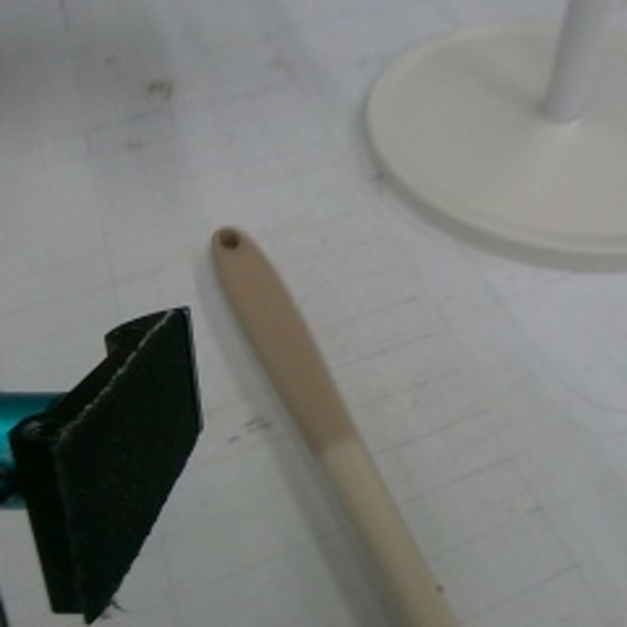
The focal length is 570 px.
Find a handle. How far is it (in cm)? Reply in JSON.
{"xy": [259, 299], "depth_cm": 22.3}
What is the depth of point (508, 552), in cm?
18.2
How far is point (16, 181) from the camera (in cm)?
29.4
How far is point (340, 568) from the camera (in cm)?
17.9
